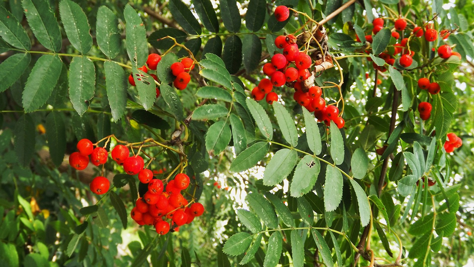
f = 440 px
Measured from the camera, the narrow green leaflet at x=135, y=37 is 10.2 inches away.
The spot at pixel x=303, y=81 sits 10.9 inches from the camera.
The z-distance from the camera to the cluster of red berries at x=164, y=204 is 11.2 inches.
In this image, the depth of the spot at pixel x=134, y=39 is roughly 10.2 inches.
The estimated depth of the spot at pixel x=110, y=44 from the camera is 10.3 inches.
